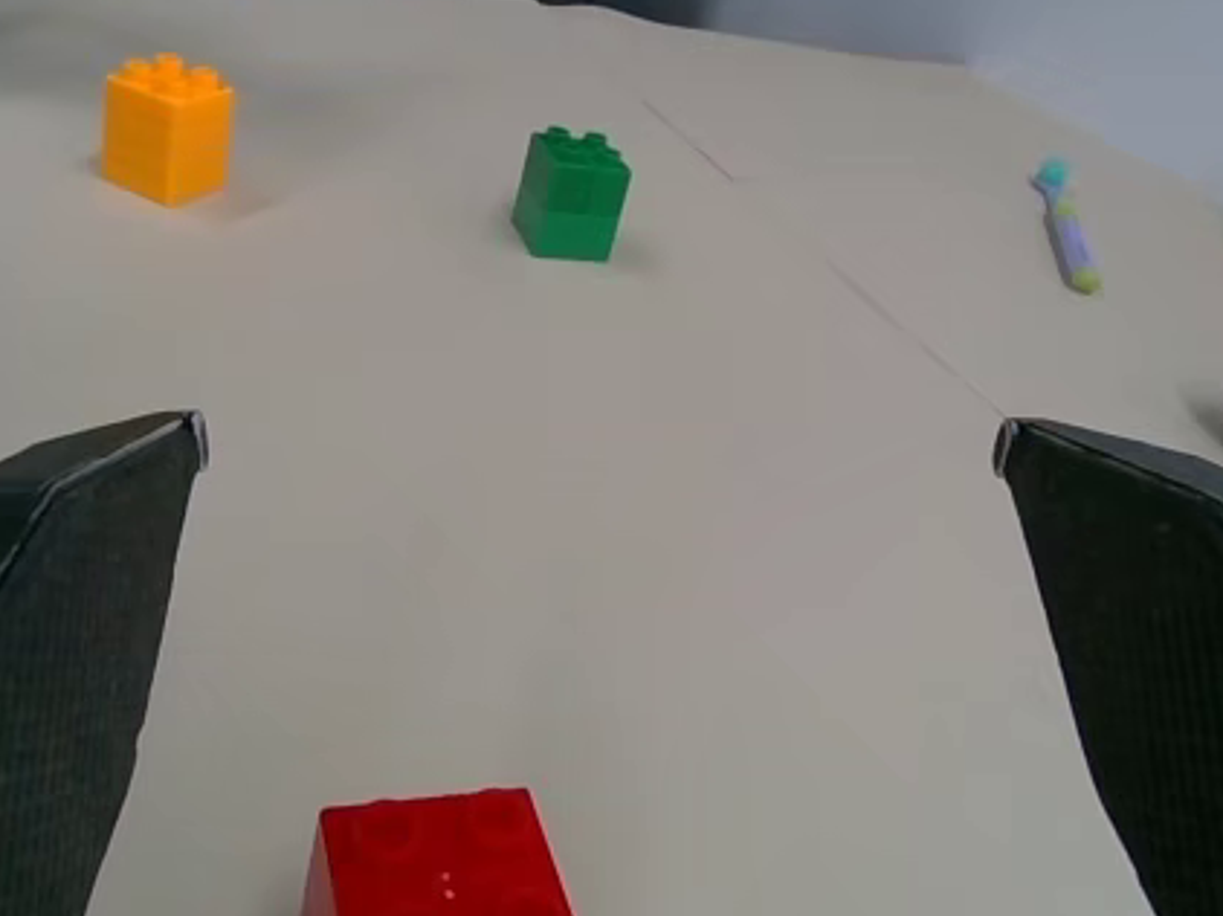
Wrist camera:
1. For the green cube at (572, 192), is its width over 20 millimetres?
Yes.
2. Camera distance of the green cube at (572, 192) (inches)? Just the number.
16.1
